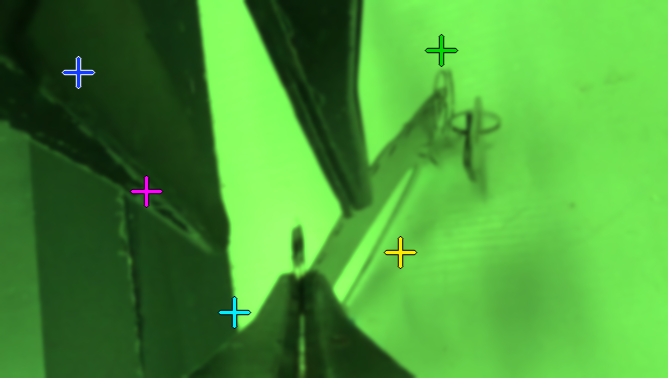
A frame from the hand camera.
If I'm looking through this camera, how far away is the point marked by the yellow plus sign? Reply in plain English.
Depth: 0.276 m.
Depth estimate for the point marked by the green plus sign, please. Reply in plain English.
It's roughly 0.286 m from the lens.
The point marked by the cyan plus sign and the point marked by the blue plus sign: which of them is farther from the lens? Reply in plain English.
That would be the point marked by the cyan plus sign.
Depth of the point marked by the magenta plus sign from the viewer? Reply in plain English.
I'd estimate 0.117 m.
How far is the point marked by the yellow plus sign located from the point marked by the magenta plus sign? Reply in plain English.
Somewhere around 0.178 m.
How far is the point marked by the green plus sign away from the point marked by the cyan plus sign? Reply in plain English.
I get 0.172 m.
